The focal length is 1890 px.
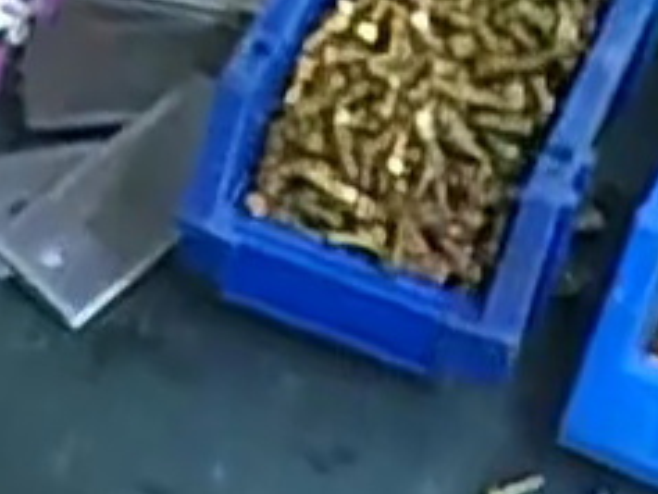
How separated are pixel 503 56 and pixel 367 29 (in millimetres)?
42

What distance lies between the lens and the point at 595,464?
0.518 m

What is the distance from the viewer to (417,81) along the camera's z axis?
547 mm

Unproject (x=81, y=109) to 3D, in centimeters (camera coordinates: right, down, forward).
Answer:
(-7.8, -4.3, 59.2)

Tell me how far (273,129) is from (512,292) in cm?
8.5

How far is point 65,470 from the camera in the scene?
525 millimetres

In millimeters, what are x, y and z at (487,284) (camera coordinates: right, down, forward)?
(43, 10, 516)

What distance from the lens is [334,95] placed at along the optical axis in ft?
1.794

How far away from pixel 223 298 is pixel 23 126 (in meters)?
0.095

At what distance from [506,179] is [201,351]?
100 mm

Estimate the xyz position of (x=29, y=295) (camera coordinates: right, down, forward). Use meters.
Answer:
(-0.089, 0.014, 0.557)

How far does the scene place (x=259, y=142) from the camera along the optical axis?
21.25 inches

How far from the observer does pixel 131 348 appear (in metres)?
0.548

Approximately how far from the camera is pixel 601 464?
0.517 metres

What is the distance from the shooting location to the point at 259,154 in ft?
1.768

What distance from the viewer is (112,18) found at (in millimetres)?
619
